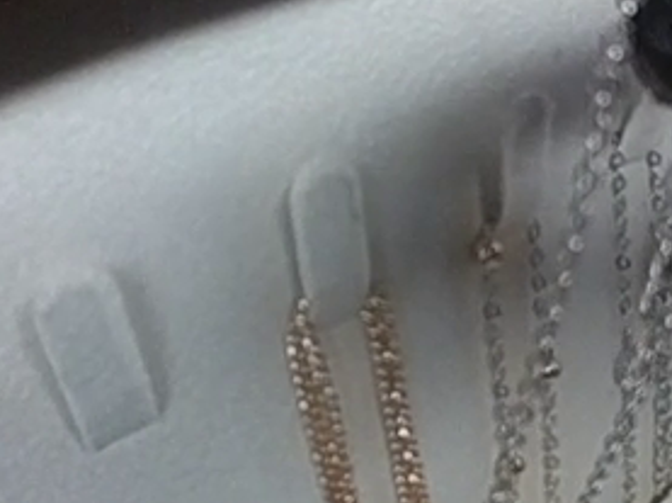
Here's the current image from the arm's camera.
Query: The spot at (641, 239) farther than the spot at (382, 394) by? Answer in centimeters. Answer in JSON.
Result: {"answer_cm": 2.5}
Query: Which of the spot at (447, 319) or the spot at (83, 297) is the shorter distance from the camera? Answer in JSON.
Result: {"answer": "spot at (83, 297)"}
Query: Estimate depth: the spot at (243, 438). Answer in centimeters. Answer in JSON.
Result: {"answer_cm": 8.4}
Query: Please tell me the depth of the spot at (634, 147) as seen from the camera. Answer in centimeters. Answer in JSON.
Result: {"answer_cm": 11.1}
Query: Tell me how far into the scene the spot at (653, 154) sits, measured from the camera. Answer in centimeters. Answer in JSON.
Result: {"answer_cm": 11.4}
